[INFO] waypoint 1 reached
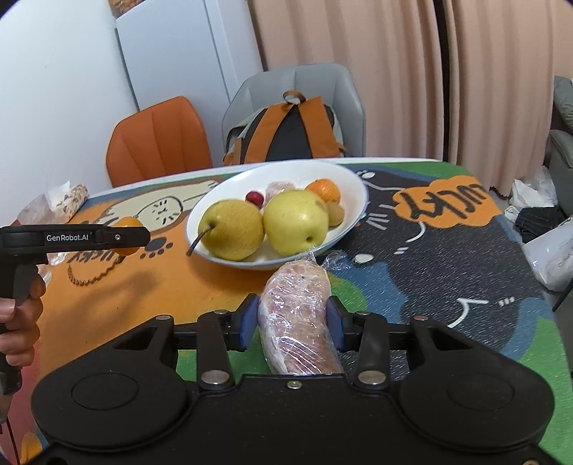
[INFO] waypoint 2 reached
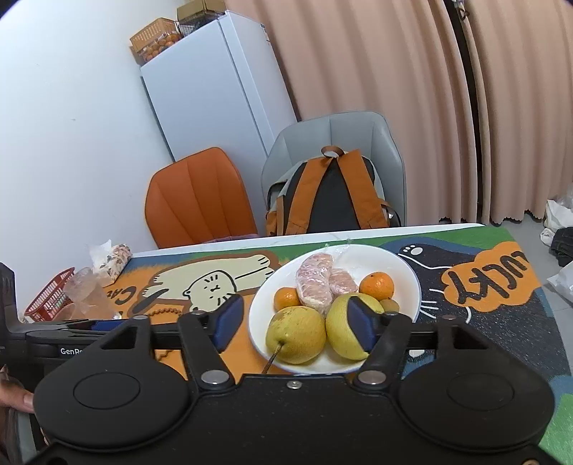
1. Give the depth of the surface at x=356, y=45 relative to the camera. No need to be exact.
about 111 cm
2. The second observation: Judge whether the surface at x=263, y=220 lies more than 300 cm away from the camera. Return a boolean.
false
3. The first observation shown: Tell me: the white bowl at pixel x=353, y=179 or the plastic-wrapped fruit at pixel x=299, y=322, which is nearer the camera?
the plastic-wrapped fruit
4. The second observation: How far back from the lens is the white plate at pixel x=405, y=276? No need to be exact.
about 30 cm
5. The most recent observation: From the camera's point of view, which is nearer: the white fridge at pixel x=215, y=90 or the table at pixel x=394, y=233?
the table
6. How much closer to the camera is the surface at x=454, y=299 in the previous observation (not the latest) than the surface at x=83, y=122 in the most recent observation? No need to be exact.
55 cm
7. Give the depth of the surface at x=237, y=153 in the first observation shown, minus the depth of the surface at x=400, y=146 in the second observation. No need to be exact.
-61 cm
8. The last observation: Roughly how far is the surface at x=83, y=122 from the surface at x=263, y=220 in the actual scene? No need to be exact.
about 93 cm
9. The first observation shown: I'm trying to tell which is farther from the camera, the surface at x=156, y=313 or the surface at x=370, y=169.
the surface at x=370, y=169
